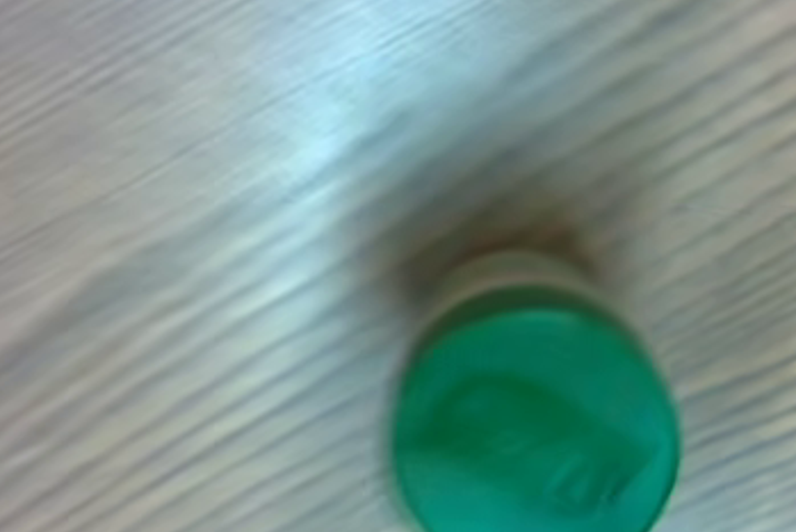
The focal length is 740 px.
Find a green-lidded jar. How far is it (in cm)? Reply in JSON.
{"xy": [534, 434], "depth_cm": 16.0}
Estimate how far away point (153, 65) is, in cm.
22.0
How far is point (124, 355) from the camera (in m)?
0.240
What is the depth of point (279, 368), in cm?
24.2
